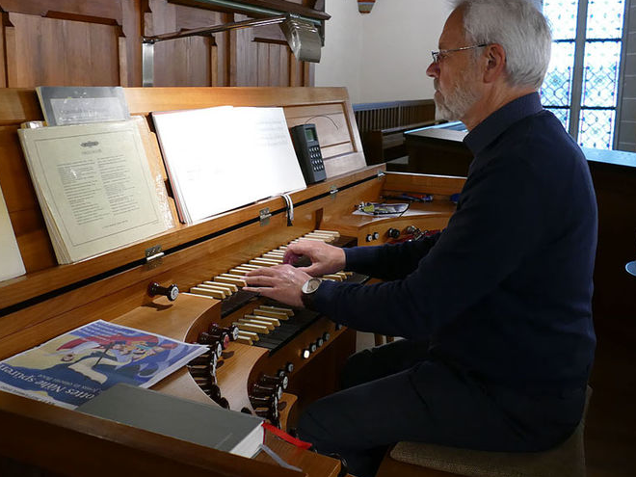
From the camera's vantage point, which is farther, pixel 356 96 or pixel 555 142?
pixel 356 96

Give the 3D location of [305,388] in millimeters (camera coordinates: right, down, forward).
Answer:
(-55, 672, 3008)

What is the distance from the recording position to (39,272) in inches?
56.5

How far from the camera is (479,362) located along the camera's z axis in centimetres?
171

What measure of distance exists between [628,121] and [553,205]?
9.33 metres

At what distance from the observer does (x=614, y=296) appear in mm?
3478

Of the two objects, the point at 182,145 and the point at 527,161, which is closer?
the point at 527,161

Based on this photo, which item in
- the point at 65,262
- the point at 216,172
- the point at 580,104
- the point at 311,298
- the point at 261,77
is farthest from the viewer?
the point at 580,104

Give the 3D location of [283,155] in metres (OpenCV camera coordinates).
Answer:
(-0.13, -0.32, 2.58)

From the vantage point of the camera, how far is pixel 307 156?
8.95 ft

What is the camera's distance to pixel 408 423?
1701 mm

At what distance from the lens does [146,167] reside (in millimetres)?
1800

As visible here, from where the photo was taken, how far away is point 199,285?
197 centimetres

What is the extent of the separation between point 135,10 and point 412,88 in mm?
8576

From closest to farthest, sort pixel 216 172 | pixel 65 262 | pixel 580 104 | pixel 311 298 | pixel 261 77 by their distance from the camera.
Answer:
1. pixel 65 262
2. pixel 311 298
3. pixel 216 172
4. pixel 261 77
5. pixel 580 104

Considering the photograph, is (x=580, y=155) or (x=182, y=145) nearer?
(x=580, y=155)

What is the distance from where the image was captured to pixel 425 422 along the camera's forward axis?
169 cm

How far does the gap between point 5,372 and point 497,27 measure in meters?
1.42

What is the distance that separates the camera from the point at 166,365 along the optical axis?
4.30 ft

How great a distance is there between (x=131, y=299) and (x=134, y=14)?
1.56m

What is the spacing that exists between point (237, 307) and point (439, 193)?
1857mm

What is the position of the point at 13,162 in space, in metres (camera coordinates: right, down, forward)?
(-0.68, -0.17, 1.47)

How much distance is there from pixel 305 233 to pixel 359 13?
9.09m
